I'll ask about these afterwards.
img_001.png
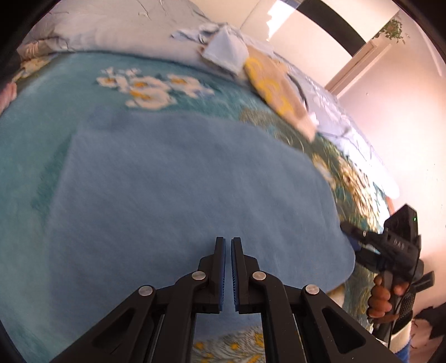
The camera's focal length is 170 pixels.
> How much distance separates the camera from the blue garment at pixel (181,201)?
13.9 cm
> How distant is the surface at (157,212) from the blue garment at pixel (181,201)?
2.2 cm
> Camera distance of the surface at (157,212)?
12.8 cm
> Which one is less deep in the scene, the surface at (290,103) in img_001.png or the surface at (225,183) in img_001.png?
the surface at (225,183) in img_001.png
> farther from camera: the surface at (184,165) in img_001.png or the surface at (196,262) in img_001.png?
the surface at (184,165) in img_001.png
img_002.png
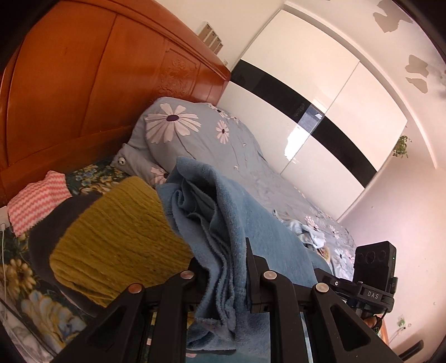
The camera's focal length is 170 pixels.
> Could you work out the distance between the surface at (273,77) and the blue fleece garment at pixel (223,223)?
184.5 cm
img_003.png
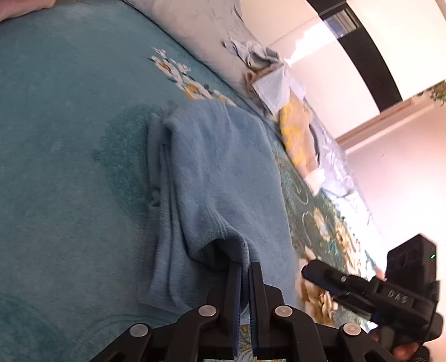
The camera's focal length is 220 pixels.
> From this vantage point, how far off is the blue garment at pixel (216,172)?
18.0 cm
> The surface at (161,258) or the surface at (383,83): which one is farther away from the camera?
the surface at (383,83)
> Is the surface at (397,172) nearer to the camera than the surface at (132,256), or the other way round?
the surface at (132,256)
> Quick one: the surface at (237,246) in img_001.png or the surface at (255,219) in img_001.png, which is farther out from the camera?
the surface at (255,219) in img_001.png
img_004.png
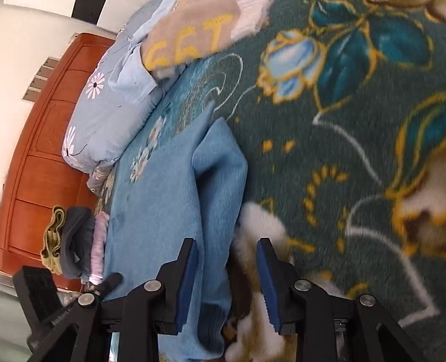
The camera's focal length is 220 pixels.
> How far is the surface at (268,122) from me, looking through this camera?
15.4 cm
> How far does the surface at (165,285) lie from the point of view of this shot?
8.0 cm
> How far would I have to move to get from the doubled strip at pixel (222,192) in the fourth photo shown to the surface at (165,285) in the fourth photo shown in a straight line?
8.2 cm
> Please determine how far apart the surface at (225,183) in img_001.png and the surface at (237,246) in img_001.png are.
6.9 cm
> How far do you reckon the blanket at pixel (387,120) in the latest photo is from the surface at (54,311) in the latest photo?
38.5 cm
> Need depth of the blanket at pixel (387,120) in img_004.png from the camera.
8.0 cm
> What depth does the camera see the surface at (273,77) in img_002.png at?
138.8 cm
